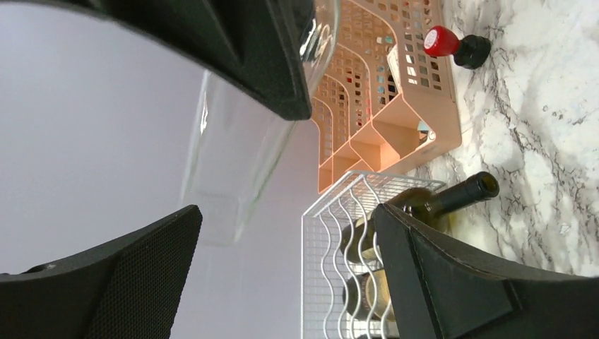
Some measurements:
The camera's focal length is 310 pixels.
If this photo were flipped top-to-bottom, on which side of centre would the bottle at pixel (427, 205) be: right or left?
right
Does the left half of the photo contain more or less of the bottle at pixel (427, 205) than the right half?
less
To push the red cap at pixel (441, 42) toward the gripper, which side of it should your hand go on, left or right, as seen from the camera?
right
